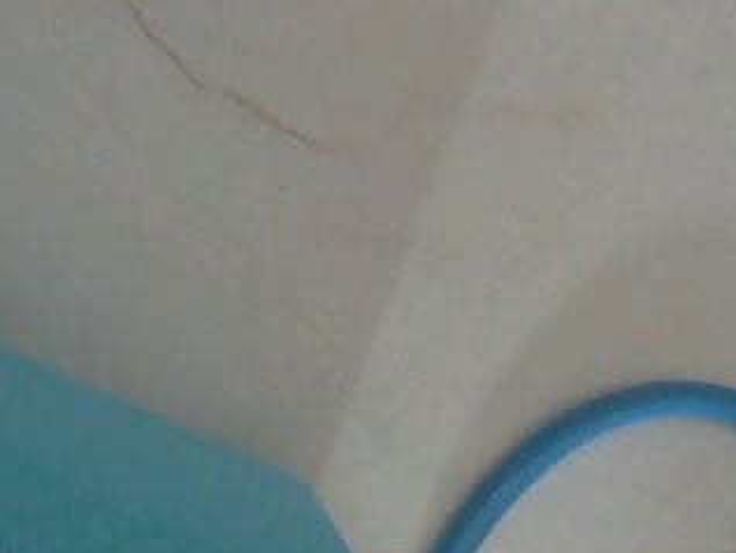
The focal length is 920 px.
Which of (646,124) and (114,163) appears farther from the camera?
(646,124)

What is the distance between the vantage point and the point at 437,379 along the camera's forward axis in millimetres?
222

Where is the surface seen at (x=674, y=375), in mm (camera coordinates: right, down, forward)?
(78, 25, 231)

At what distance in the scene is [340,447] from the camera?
216mm

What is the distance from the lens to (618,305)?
9.14 inches

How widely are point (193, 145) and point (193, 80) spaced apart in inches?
0.66

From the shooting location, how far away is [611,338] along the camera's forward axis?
0.756 ft

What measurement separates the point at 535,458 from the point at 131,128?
0.126m

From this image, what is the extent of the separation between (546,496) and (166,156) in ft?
0.407

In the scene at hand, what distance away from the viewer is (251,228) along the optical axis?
223 mm

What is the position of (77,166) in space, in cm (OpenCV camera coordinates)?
(-7.0, -2.6, 22.0)

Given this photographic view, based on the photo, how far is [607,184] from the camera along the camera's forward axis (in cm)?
23.8

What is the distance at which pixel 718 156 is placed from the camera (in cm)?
24.4

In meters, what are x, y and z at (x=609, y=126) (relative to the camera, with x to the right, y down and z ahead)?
(0.063, -0.039, 0.241)

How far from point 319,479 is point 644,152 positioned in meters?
0.120

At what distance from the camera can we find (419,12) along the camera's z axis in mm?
240

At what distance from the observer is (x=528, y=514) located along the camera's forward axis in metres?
0.219

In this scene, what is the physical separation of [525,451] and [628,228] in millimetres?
64

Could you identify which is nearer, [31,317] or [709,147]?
[31,317]

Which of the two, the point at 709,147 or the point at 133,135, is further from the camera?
the point at 709,147
